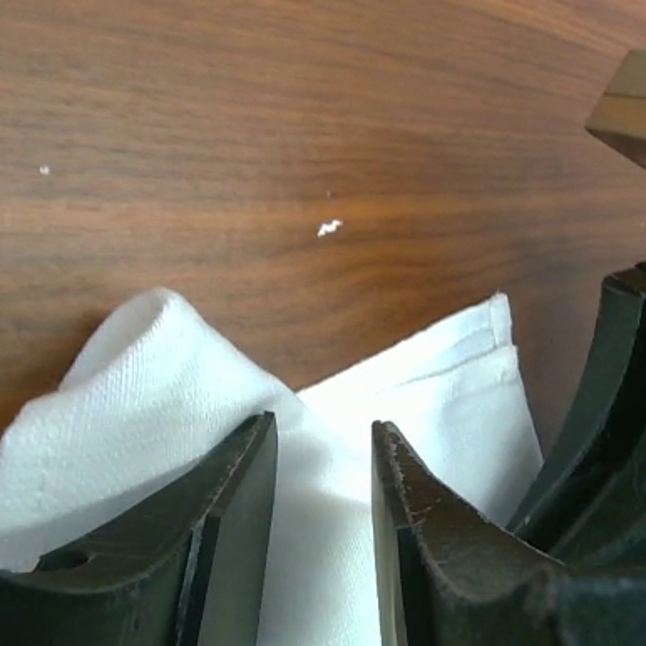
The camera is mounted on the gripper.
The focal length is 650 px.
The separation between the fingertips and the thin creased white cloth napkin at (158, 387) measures 38 mm.
